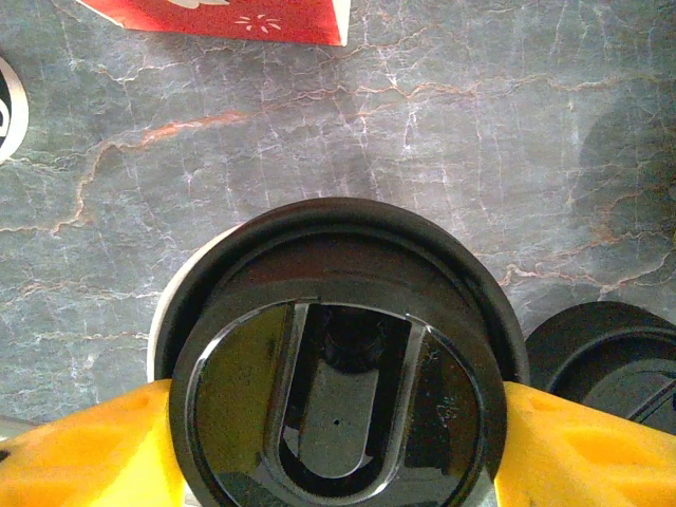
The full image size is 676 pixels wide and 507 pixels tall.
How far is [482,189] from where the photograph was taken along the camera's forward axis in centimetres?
20.1

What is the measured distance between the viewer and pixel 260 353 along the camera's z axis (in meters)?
0.08

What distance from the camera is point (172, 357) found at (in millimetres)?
96

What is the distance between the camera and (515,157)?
0.20 m

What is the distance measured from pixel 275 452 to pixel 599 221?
189 mm

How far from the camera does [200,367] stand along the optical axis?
8.0cm

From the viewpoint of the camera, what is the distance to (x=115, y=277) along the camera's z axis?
0.22 meters

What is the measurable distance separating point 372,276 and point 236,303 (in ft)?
0.09

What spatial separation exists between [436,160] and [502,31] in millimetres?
64

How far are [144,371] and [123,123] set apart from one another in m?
0.14

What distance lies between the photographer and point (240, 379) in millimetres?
82

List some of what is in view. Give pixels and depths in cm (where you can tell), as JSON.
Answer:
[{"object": "bag", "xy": [233, 16]}, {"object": "desk", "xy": [475, 127], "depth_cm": 19.6}, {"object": "lid", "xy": [338, 392], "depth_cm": 8.4}, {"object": "takeout coffee", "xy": [349, 255], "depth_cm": 8.4}]

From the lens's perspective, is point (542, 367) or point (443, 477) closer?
point (443, 477)

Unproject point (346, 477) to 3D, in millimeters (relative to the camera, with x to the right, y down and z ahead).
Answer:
(1, 48, 87)

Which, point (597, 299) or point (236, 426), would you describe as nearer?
point (236, 426)

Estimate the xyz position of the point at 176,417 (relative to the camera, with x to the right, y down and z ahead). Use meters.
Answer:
(-0.033, 0.033, 0.081)

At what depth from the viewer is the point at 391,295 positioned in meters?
0.07
